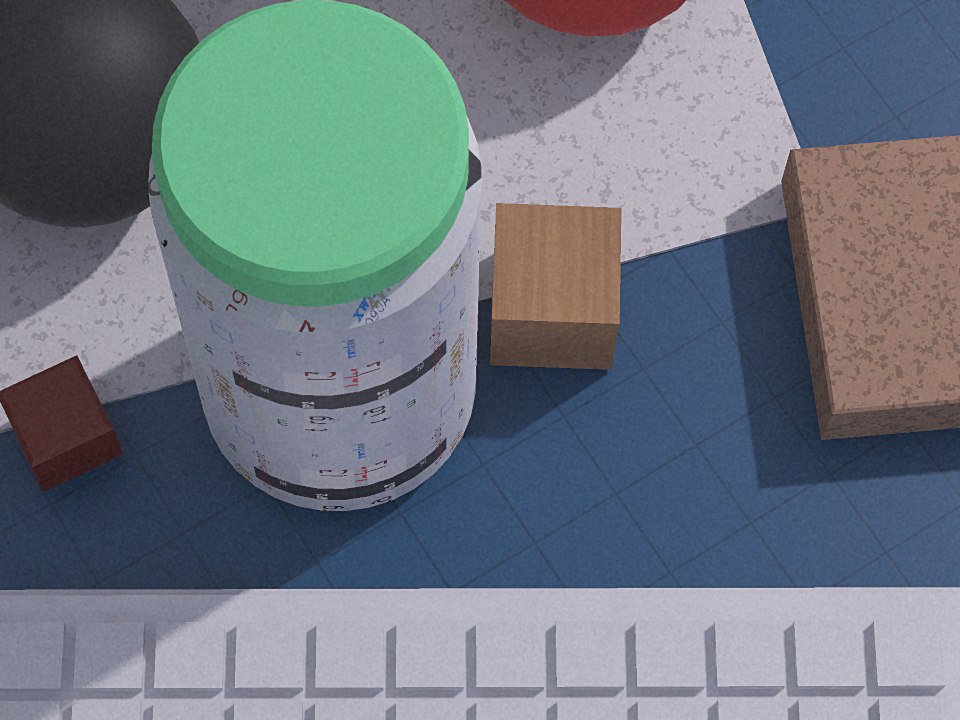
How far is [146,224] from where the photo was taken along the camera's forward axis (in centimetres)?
64.9

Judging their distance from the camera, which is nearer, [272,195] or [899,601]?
[272,195]

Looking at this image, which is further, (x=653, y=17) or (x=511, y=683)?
(x=653, y=17)

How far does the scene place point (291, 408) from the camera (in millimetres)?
549

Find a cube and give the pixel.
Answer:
[556,286]

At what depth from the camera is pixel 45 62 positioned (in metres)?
0.592

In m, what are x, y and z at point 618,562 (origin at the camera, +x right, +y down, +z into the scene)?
(0.034, 0.050, 0.619)

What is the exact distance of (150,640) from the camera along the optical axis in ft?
1.956

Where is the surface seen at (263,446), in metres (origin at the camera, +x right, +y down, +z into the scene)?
(-0.050, 0.020, 0.581)

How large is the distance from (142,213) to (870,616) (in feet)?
0.699

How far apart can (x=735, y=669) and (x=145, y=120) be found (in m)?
0.193

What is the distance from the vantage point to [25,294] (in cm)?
64.2

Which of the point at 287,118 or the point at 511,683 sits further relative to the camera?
the point at 511,683

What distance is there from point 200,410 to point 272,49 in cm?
15.0

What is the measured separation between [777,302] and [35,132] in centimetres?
19.3

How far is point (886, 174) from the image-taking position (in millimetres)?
634

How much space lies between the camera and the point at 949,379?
61.4cm

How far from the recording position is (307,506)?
24.19 inches

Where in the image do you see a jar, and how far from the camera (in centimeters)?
(322, 249), 49.0 centimeters
